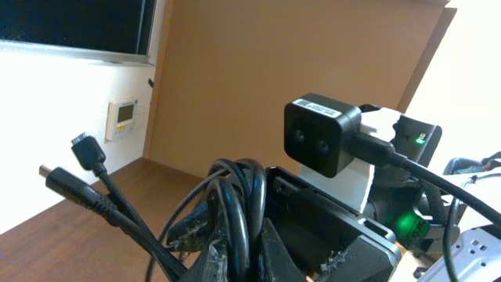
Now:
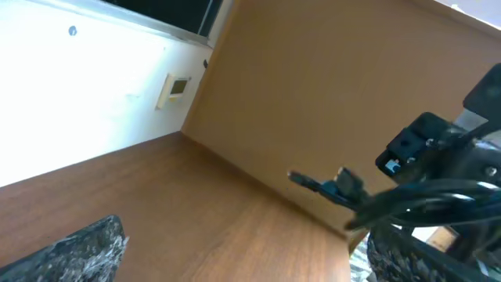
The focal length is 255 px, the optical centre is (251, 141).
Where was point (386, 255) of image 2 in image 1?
on the gripper
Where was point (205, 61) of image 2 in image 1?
[150, 80]
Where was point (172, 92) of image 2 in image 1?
[119, 120]
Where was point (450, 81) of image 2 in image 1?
[392, 52]
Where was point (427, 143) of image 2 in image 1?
moved
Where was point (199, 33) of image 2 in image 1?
[137, 52]
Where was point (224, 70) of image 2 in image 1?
[172, 85]
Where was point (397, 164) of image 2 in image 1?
moved
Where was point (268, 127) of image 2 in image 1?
[230, 133]
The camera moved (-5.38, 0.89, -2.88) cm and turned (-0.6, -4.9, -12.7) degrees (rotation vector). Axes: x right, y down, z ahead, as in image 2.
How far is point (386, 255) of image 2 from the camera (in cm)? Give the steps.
Same point in image 1: it moves with the camera, so can't triangulate
Depth by eye ~ 8.6 cm
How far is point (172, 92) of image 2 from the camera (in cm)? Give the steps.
Same point in image 1: (119, 120)
Lens distortion: small
With the camera's turn undone = (119, 120) rotated by (0.6, 4.9, 12.7) degrees = (153, 93)
Disparity in x = 153 - 172 = -19 px
Pixels from centre = 153 - 251 = -98 px
Depth = (focal length * move right - pixels from centre * move ahead) / disparity = (255 * (-5.38) - (-98) * (-2.88)) / (-19) = (-1371.9 - 282.24) / (-19) = -1654.14 / (-19) = 87.1 cm
